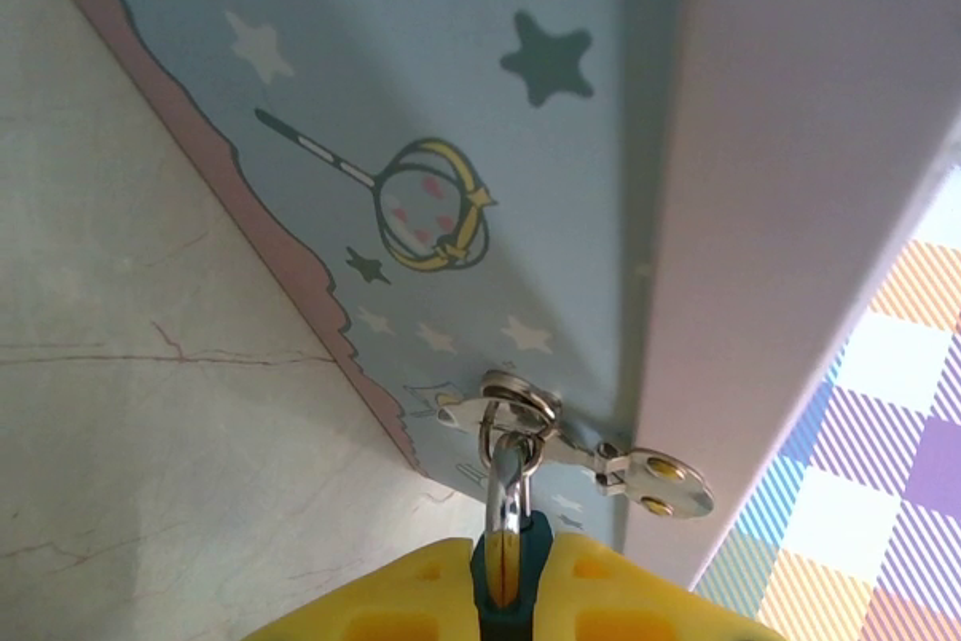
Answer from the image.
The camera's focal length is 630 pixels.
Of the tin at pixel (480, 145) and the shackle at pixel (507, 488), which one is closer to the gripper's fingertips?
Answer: The shackle.
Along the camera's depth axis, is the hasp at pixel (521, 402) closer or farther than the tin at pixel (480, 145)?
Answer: Farther.
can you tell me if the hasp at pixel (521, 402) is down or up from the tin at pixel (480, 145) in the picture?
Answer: Down.
